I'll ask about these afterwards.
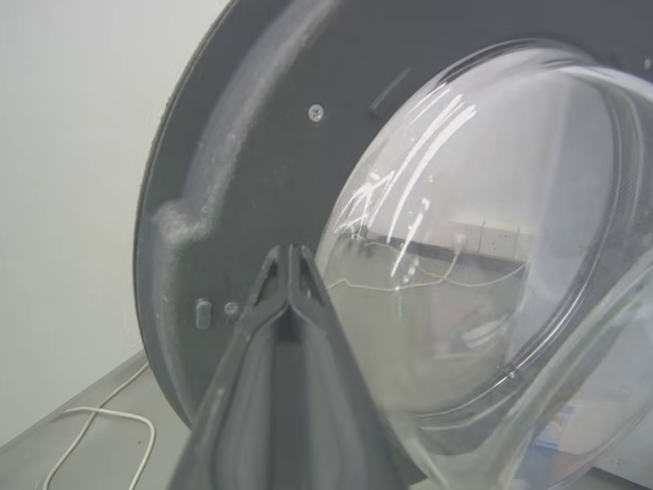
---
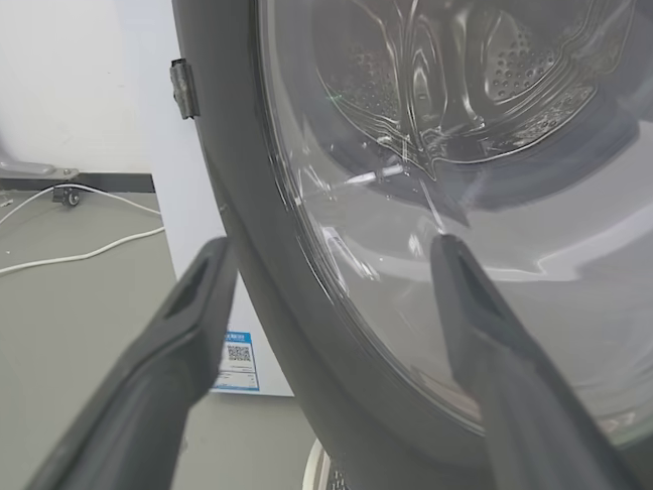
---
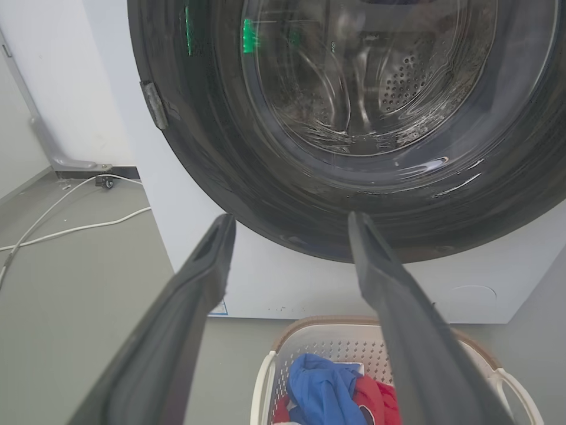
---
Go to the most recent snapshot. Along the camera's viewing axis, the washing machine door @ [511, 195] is 31.0 cm out.
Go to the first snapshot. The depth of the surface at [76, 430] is 66.9 cm.
